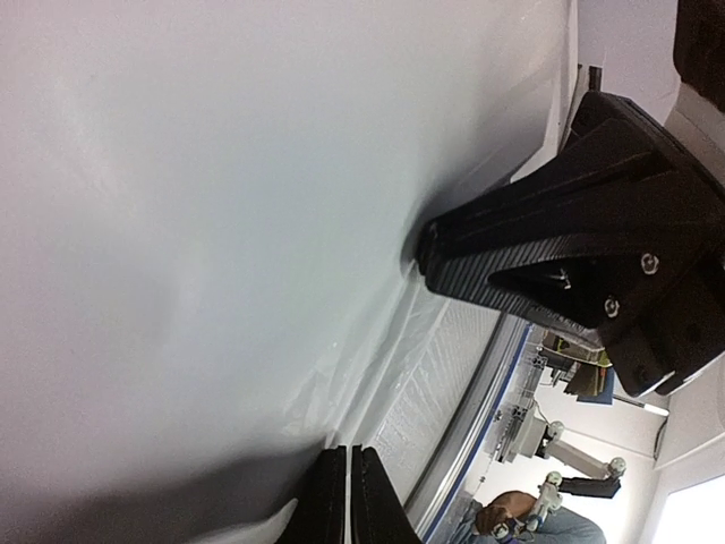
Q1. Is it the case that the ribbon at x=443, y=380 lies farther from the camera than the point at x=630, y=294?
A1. Yes

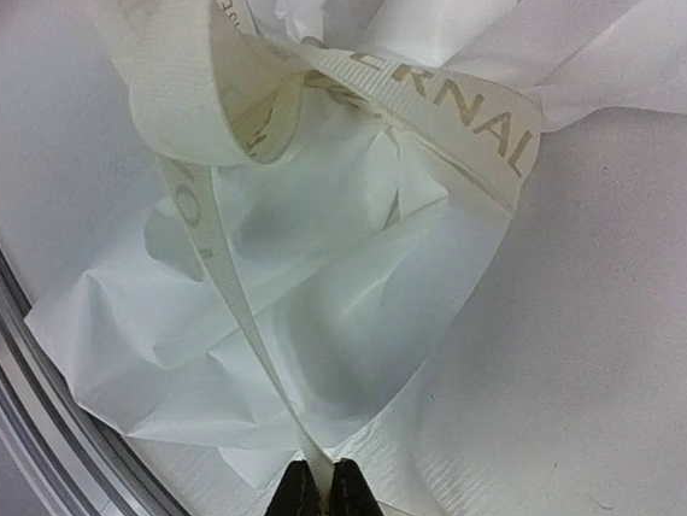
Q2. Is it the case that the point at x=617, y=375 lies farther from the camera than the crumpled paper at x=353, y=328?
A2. Yes

